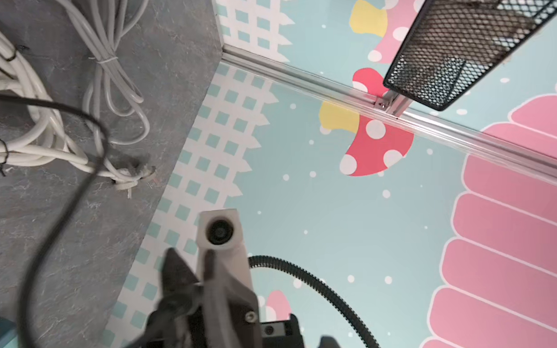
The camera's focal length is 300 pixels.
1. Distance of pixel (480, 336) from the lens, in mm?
Approximately 654 millimetres.
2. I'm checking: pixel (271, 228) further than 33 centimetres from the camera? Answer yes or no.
yes
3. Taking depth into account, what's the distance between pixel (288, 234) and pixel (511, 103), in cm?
My estimate is 50.6 centimetres.
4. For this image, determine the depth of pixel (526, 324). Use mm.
Its depth is about 665 millimetres.
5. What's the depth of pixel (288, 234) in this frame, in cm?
It's roughly 69.4 centimetres from the lens.
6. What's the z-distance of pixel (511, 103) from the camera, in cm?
Around 64.3 centimetres.
